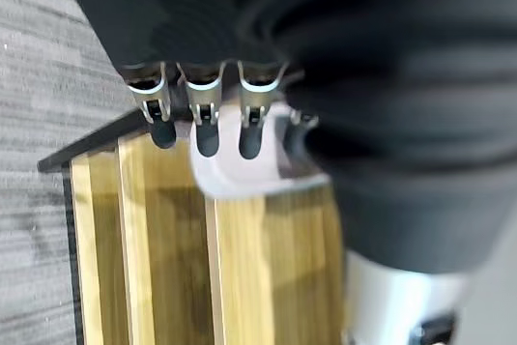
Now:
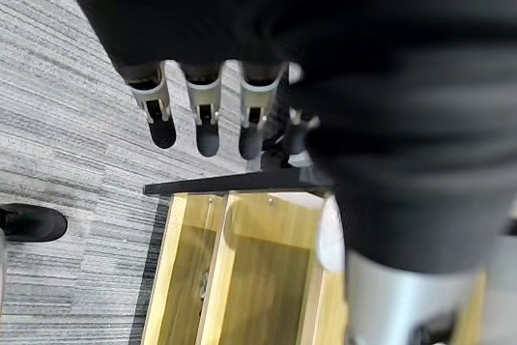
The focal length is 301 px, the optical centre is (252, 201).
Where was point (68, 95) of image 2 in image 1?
out of view
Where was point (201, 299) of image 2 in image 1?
hidden
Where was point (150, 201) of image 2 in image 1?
[52, 178]
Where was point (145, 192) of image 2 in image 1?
[41, 170]
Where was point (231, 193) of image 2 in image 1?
[120, 145]
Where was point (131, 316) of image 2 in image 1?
[70, 302]
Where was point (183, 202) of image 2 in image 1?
[85, 170]
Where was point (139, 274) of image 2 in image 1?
[65, 259]
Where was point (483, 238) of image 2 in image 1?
on the gripper
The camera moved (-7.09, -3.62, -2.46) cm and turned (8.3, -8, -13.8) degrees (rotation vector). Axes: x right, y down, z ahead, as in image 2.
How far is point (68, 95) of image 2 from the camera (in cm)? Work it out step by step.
In image 1: out of view, so can't triangulate
Depth ≈ 56.9 cm
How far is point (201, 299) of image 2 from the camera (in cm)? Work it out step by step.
In image 1: hidden, so can't triangulate
Depth ≈ 63.5 cm
